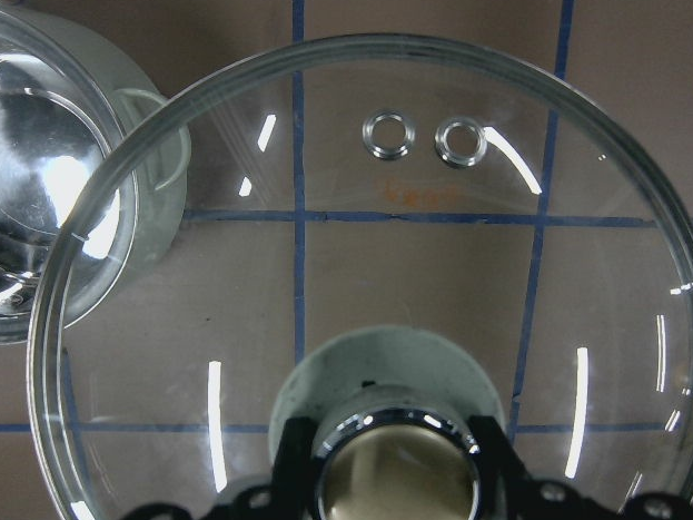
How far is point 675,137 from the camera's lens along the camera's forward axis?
48.2 centimetres

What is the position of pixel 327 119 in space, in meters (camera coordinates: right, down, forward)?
(-0.016, -0.117, 0.430)

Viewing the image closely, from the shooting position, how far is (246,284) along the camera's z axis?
479mm

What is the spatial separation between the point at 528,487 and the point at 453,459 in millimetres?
21

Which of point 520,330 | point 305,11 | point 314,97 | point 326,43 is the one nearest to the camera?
point 326,43

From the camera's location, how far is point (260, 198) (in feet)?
1.557

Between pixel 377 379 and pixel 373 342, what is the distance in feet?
0.038

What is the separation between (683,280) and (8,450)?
657 millimetres

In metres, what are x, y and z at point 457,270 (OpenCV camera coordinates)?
(0.112, 0.010, 0.515)

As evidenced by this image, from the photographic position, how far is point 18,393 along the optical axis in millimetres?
550

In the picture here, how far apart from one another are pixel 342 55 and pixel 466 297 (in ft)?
1.240

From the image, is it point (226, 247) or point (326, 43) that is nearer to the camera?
point (326, 43)

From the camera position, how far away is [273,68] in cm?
18.6

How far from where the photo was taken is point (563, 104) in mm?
187

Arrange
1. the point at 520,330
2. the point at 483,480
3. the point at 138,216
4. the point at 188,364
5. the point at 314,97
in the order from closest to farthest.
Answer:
the point at 483,480, the point at 138,216, the point at 314,97, the point at 188,364, the point at 520,330

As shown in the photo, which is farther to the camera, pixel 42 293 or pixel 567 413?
pixel 567 413

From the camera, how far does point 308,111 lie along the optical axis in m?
0.427

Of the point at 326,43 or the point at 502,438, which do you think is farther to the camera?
the point at 326,43

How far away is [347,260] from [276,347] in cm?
11.0

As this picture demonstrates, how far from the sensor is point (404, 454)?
0.130 metres

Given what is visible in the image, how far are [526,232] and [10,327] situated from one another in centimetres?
46.4

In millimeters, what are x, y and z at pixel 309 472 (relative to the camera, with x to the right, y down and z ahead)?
(-9, 55, 132)

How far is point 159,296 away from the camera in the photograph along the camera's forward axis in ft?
1.511
